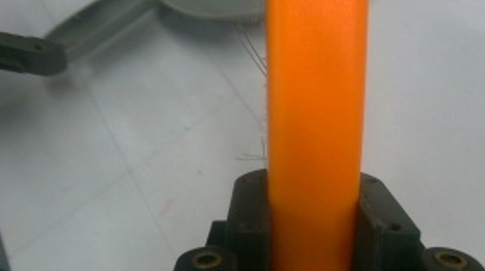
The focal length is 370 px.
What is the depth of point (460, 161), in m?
0.206
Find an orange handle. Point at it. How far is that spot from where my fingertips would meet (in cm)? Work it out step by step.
Where the fingertips would meet: pixel (301, 201), depth: about 11.2 cm
Orange handle: pixel (316, 9), depth: about 7.7 cm
Forward = object depth - fingertip depth = 7.7 - 11.2 = -3.5 cm
Right of the fingertips: about 0.0 cm
Down from the fingertips: about -4.2 cm
Distance = sqrt(forward^2 + right^2 + down^2) = sqrt((-3.5)^2 + 0.0^2 + (-4.2)^2) = 5.5 cm
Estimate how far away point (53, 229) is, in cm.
25.6
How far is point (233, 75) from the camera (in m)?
0.261
